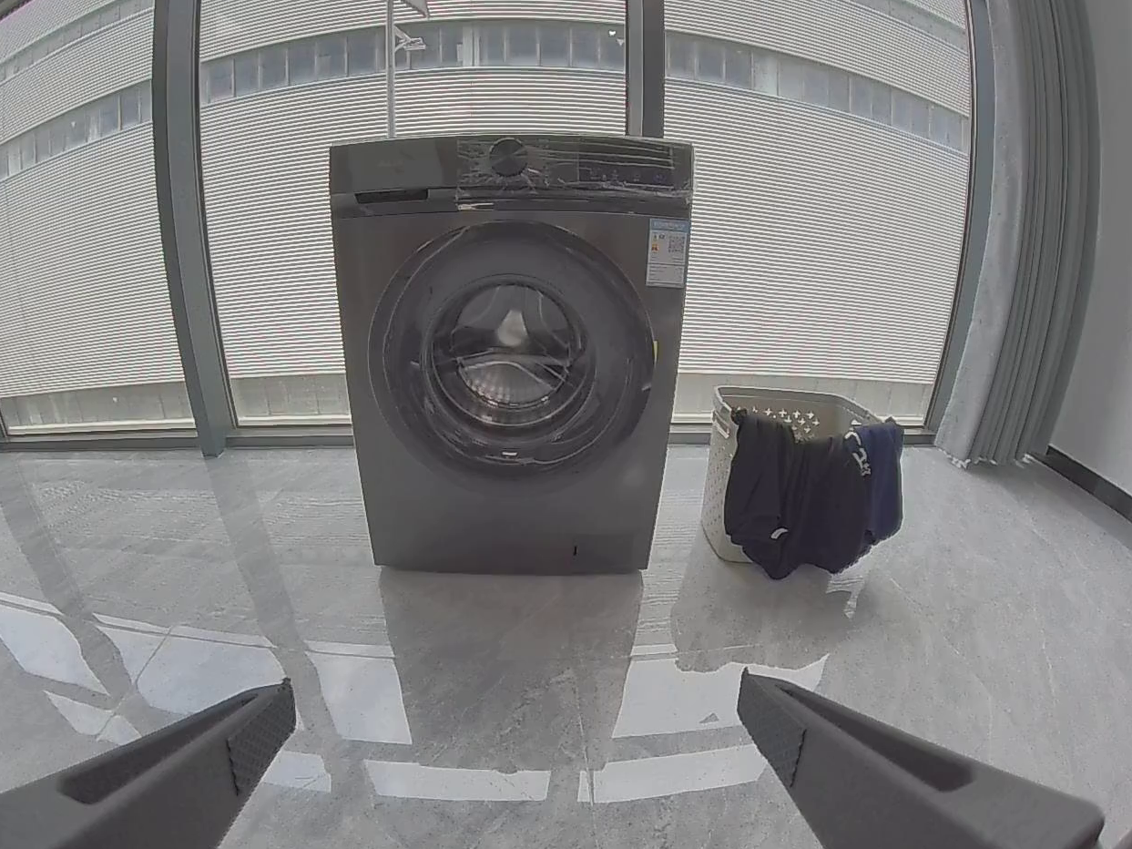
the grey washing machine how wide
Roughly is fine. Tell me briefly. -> That'd be about 580 millimeters.
